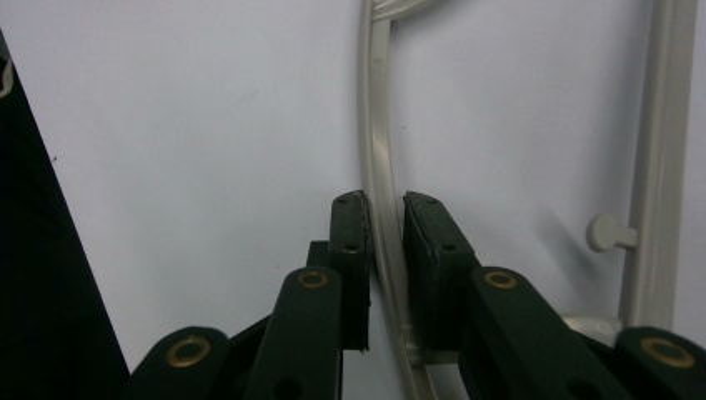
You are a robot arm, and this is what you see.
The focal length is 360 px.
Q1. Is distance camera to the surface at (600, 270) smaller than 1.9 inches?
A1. No

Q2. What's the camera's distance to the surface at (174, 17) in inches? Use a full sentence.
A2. Along the camera's viewing axis, the surface at (174, 17) is 5.2 inches out.

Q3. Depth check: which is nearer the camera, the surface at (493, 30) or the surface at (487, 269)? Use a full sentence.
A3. Of the surface at (493, 30) and the surface at (487, 269), nearest the camera position is the surface at (487, 269).

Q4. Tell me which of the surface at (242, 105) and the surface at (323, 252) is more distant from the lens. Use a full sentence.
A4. Between the surface at (242, 105) and the surface at (323, 252), the object deeper in the scene is the surface at (242, 105).

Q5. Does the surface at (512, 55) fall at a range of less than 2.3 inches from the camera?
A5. No

